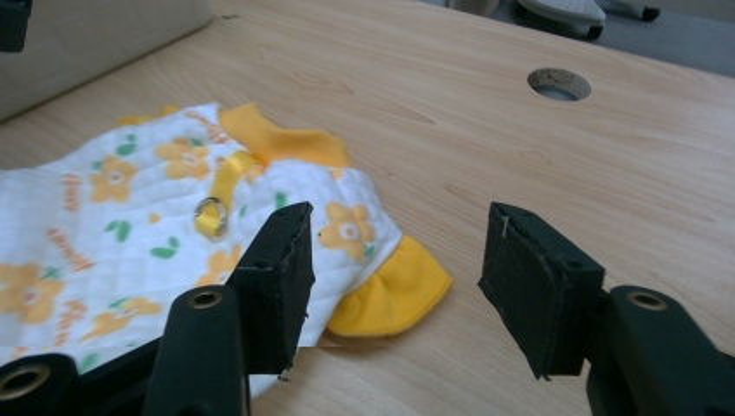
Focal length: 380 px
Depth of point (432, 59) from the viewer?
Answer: 334mm
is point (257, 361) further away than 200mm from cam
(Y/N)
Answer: N
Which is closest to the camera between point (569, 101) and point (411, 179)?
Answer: point (411, 179)
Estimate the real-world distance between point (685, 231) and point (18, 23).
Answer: 359mm
